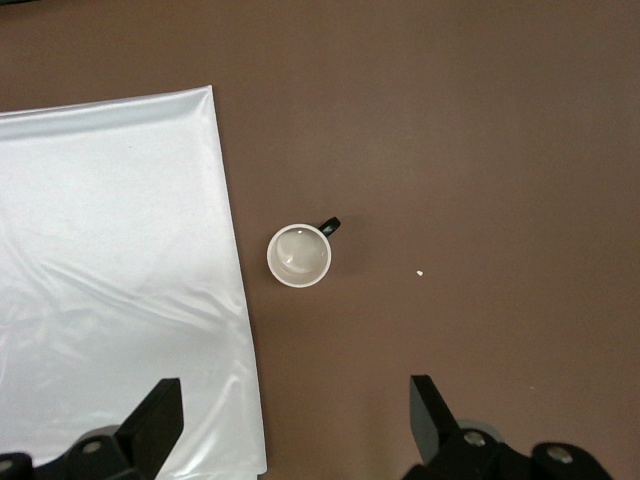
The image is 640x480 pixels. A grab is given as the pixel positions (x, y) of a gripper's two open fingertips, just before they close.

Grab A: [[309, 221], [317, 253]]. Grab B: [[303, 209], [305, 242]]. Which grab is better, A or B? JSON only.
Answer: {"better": "B", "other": "slips"}

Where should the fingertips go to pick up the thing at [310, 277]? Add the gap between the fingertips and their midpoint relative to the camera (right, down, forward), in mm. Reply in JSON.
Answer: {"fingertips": [[295, 296], [304, 264]], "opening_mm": 52, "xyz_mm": [-35, 61, 602]}

